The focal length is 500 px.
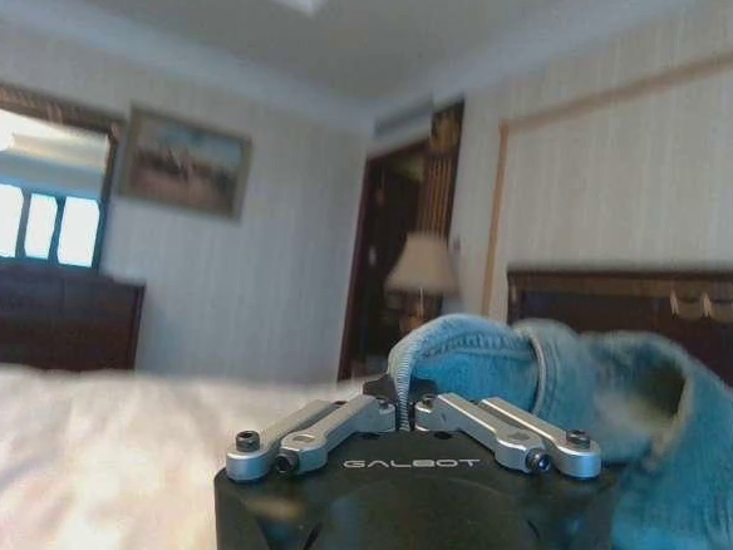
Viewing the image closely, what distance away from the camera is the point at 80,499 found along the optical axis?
644mm

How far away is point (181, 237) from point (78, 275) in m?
0.820

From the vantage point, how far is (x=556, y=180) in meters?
2.406

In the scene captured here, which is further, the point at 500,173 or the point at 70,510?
the point at 500,173

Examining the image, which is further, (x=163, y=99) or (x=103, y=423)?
(x=163, y=99)

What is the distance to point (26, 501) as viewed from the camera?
0.629 meters

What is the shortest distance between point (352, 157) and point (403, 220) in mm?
702

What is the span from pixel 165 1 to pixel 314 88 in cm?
123.7

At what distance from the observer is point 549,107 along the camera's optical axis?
2511 mm

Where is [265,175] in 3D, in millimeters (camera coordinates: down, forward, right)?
(-742, 3673, -751)

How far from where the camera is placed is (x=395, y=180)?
3.979 metres

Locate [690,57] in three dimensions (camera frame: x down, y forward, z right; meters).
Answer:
(-0.862, 1.932, 1.282)

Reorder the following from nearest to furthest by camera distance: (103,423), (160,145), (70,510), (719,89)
(70,510) < (103,423) < (719,89) < (160,145)

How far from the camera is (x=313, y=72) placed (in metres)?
3.538

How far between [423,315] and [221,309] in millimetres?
1529

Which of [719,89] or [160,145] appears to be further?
[160,145]

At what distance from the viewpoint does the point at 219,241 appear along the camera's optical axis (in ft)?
11.499

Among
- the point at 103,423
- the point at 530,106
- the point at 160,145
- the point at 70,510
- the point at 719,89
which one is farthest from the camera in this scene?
the point at 160,145

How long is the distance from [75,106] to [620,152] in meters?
3.043

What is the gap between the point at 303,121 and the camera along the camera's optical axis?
12.538 ft

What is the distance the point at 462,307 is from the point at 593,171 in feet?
3.329

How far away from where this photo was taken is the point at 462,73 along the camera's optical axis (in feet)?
10.312

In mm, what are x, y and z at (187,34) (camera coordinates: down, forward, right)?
(-1571, 3214, -1168)
